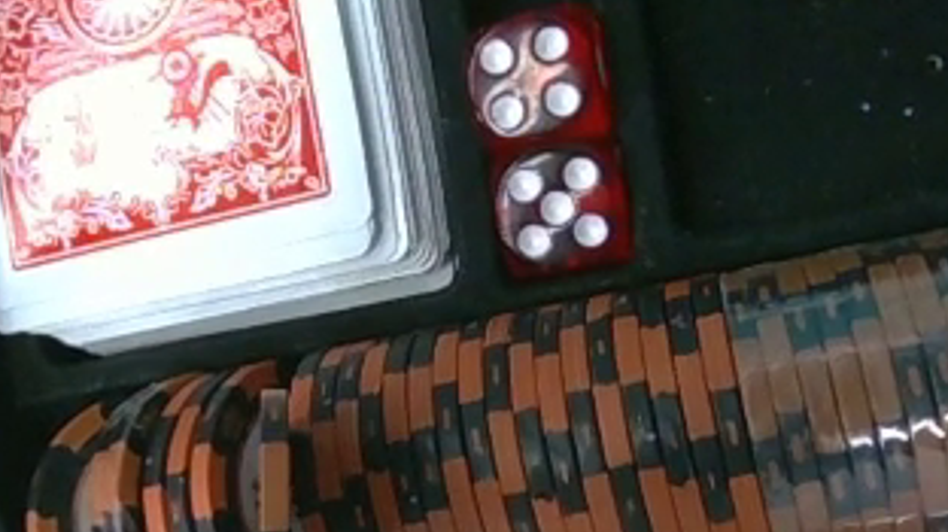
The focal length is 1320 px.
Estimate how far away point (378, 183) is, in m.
0.186
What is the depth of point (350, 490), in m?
0.168
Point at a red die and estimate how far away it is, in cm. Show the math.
Position in the image: (536, 53)
Edge pixels: (473, 88), (602, 69)
Apparent span = √((602 − 473)² + (88 − 69)²) = 130 px
Physical span ≈ 1.8 cm
Distance = focal length × physical span / apparent span = 1320 × 1.8 / 130 = 18.3 cm
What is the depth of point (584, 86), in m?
0.176
